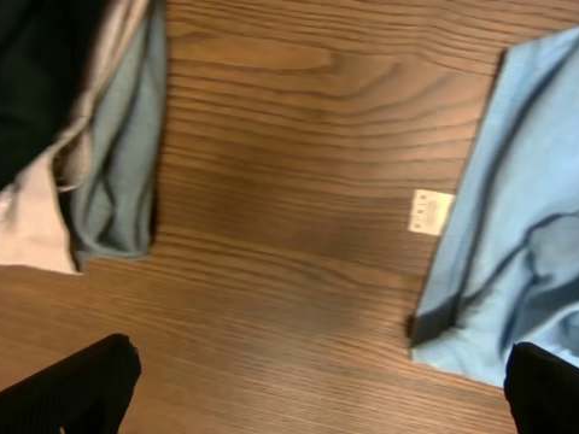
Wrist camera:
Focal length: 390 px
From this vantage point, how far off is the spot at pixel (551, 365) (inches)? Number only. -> 2.9
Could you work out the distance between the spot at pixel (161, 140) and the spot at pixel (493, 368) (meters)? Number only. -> 0.241
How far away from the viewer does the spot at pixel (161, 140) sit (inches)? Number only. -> 10.1
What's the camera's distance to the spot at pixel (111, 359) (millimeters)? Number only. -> 89
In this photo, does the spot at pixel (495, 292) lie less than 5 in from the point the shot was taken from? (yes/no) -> No
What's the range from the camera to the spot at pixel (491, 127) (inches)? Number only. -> 8.4
